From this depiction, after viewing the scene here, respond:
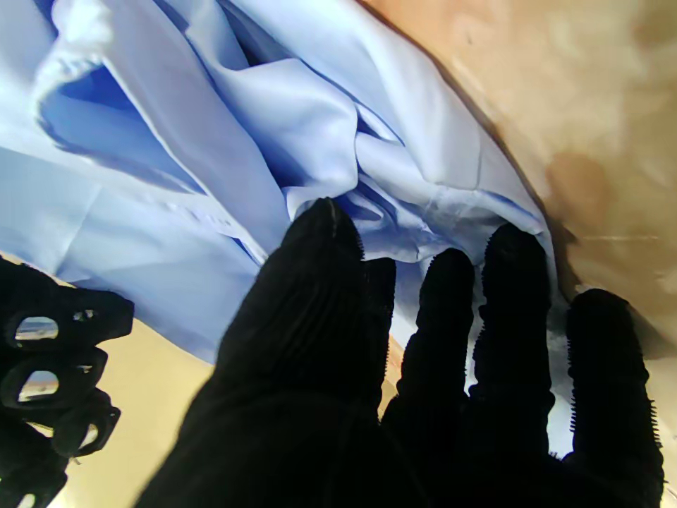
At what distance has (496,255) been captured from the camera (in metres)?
0.109

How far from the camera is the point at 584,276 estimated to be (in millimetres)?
107

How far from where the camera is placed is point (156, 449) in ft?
1.565

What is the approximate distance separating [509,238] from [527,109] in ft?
0.117

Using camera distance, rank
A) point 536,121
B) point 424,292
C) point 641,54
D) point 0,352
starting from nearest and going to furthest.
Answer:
1. point 641,54
2. point 536,121
3. point 424,292
4. point 0,352

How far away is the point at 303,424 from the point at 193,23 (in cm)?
12.4

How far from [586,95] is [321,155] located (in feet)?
0.262

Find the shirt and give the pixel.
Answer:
[214, 141]

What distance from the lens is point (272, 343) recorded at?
0.065m

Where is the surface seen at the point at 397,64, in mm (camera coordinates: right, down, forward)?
(16, -50, 101)

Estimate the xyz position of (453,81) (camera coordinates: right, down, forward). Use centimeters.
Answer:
(3.3, -4.8, 10.6)

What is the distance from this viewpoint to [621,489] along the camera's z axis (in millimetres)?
78

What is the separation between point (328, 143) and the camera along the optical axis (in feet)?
0.419

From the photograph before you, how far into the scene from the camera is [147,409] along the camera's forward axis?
0.499 metres

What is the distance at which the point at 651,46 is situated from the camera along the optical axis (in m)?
0.063

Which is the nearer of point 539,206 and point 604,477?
point 604,477

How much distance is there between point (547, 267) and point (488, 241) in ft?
0.061

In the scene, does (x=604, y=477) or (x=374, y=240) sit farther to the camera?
(x=374, y=240)
